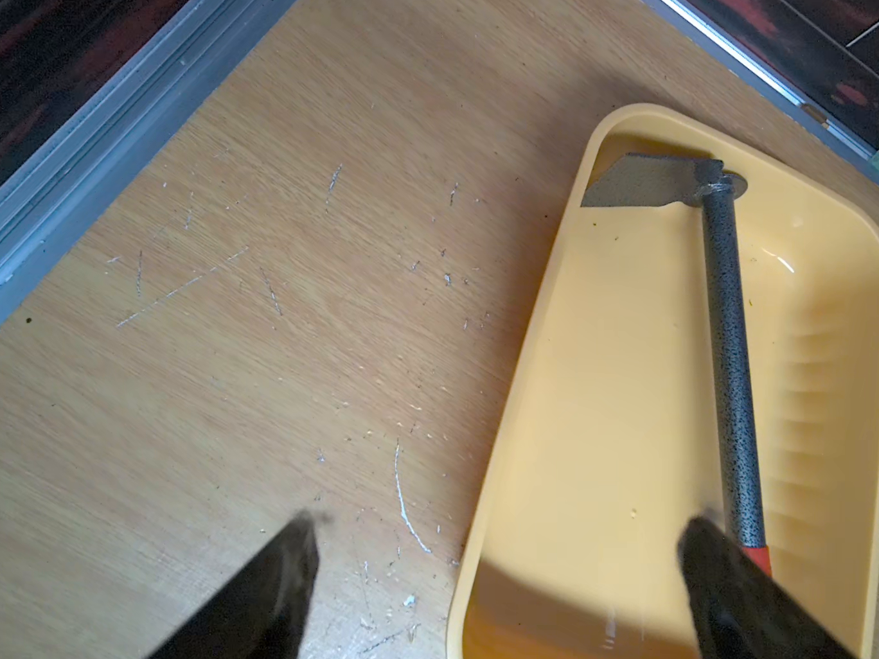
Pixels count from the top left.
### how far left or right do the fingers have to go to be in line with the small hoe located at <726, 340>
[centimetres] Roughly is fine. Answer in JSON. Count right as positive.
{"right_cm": 16}

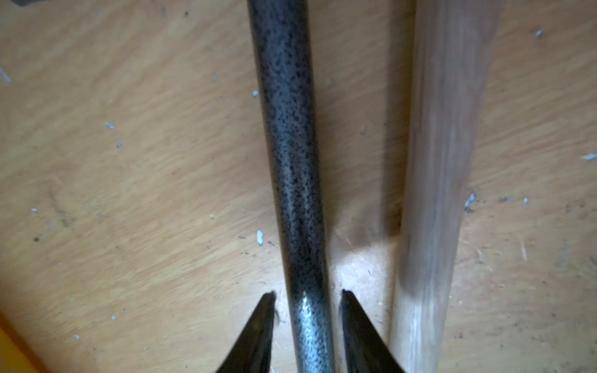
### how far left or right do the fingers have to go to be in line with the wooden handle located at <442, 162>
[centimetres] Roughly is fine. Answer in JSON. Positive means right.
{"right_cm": 5}

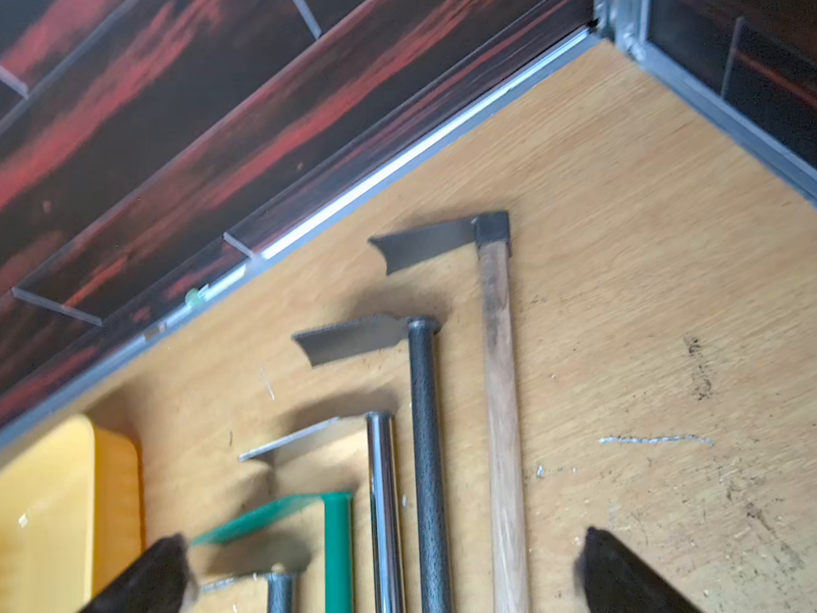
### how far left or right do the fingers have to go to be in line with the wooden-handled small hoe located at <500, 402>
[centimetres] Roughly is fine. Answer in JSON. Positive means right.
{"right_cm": 10}

